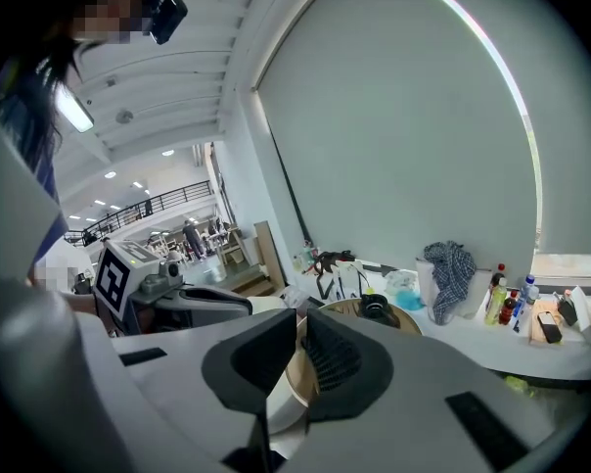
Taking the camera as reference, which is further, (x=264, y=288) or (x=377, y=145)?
(x=264, y=288)

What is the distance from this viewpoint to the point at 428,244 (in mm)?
600

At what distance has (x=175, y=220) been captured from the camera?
5.379 meters

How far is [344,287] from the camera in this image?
3.260ft

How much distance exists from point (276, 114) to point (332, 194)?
1.035 metres

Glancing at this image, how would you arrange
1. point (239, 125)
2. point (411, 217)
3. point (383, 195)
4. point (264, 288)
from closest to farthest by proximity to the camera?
point (411, 217) < point (383, 195) < point (239, 125) < point (264, 288)

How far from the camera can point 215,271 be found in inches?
115.12

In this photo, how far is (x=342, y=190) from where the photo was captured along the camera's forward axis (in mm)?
974

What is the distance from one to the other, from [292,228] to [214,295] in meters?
1.417

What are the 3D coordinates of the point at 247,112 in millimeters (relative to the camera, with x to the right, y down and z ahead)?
(-545, -1373, 1327)

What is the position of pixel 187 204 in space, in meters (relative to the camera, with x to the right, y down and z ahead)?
(-4.656, -1.395, 5.558)

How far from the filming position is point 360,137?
0.710m

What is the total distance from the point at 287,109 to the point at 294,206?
3.090ft

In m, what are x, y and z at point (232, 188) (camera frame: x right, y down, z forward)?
(-1.223, -0.927, 2.692)

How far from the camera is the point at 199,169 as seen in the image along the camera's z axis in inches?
219.08

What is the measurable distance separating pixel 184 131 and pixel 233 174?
3.620 feet

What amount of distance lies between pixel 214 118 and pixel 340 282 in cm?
296.7

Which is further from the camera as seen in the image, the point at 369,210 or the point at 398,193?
the point at 369,210

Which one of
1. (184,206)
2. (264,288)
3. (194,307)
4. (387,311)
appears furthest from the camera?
(184,206)

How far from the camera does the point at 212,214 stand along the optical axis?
237.03 inches

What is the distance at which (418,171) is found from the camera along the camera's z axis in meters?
0.534

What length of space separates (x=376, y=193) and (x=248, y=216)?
2.049 meters

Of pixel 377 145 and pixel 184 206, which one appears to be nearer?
pixel 377 145
